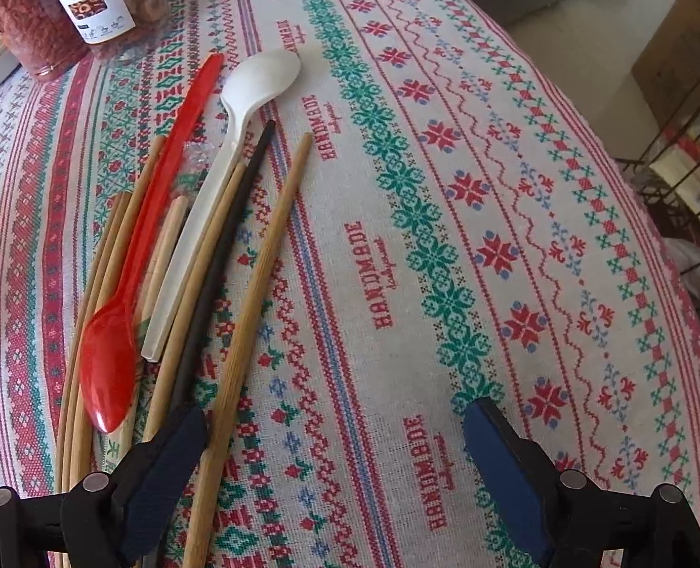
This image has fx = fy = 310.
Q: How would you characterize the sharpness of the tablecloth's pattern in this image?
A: Reasonably clear, slightly soft
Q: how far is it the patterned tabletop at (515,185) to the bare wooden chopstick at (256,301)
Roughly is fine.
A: ~11 centimeters
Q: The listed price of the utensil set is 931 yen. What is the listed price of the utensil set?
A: 931 yen
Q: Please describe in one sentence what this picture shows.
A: Two plastic spoons and several chopsticks lie on a patterned tablecloth, with the black and blue fingers of a gripper visible at the bottom of the picture.
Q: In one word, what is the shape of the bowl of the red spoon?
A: Oval
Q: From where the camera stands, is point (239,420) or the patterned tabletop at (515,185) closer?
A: That would be point (239,420).
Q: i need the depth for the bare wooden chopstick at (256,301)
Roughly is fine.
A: 13 centimeters or so.
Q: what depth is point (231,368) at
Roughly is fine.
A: It's roughly 12 centimeters from the lens.
